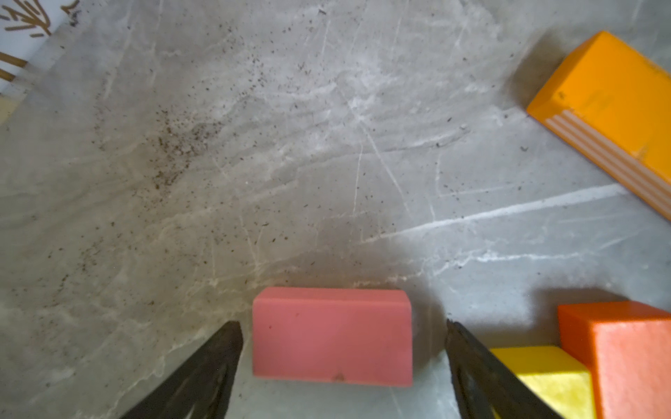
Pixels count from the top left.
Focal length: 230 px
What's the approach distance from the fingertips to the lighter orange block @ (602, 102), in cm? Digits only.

2.5

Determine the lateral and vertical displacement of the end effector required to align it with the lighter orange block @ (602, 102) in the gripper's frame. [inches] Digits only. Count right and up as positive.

(3.6, 3.2)

